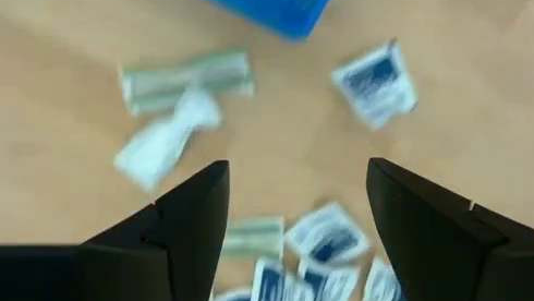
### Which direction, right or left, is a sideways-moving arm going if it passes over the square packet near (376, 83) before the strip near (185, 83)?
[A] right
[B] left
B

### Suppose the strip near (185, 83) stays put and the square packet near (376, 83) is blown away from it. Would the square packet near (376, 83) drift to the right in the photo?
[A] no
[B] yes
B

